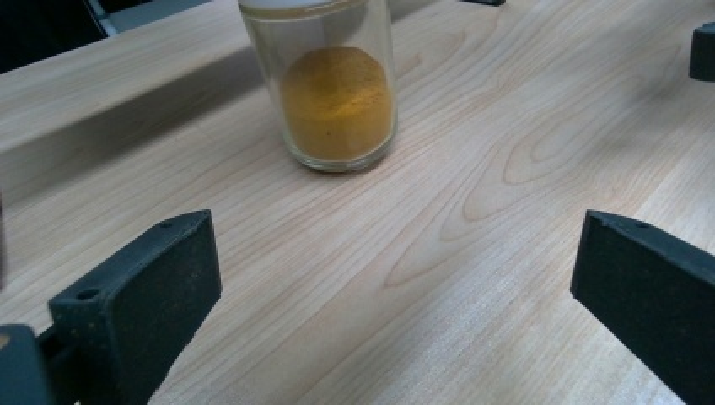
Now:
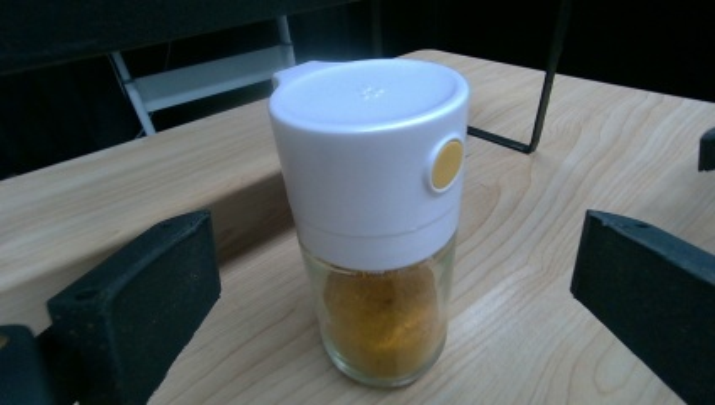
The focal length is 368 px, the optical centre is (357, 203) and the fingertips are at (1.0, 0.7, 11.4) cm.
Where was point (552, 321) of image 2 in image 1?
[500, 120]
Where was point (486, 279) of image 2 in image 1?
[443, 99]
